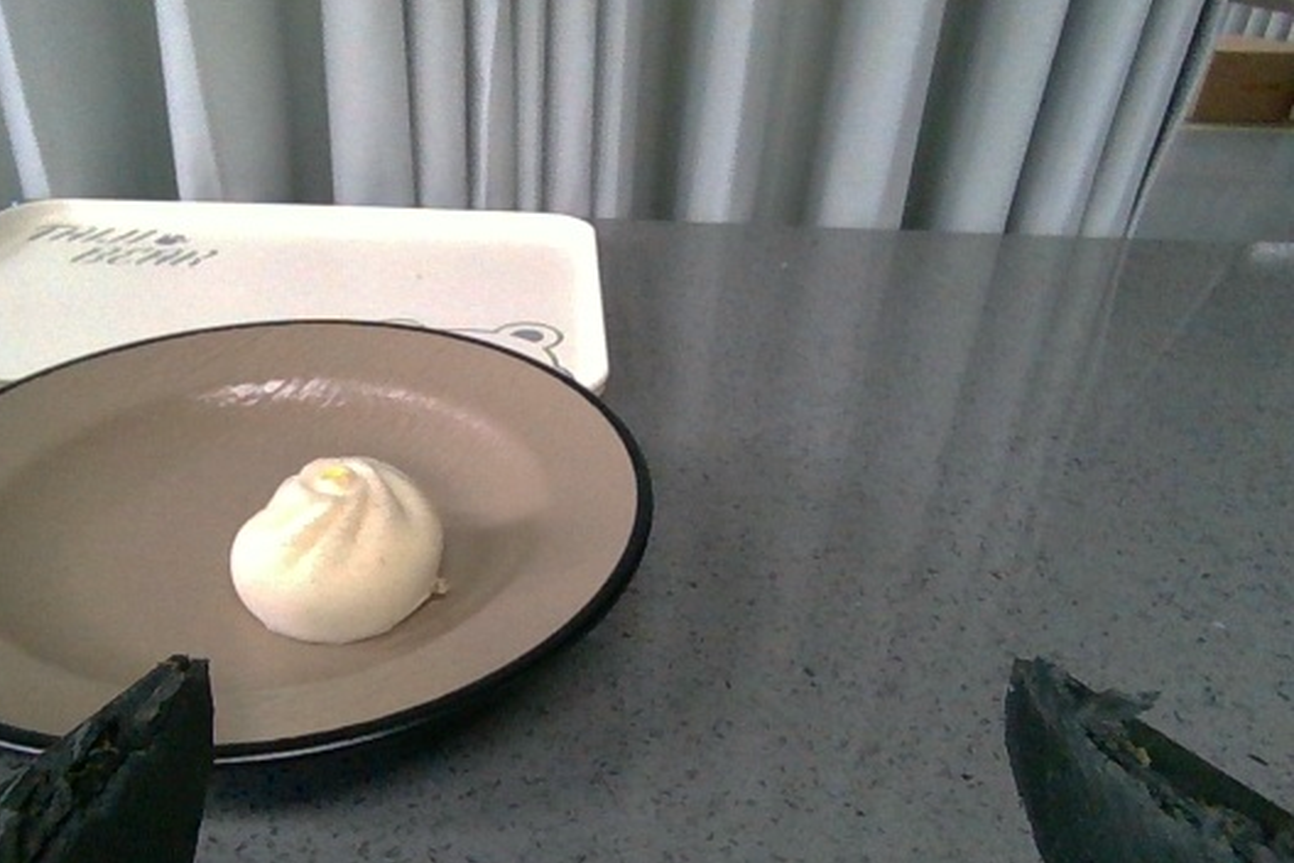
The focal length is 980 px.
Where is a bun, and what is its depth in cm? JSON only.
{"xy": [339, 550], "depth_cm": 24.6}
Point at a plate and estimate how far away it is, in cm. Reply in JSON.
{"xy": [20, 533], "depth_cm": 28.9}
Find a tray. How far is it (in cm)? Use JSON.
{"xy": [292, 275], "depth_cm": 57.3}
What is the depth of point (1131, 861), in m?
0.08
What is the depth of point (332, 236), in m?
0.63
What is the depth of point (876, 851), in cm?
23.4
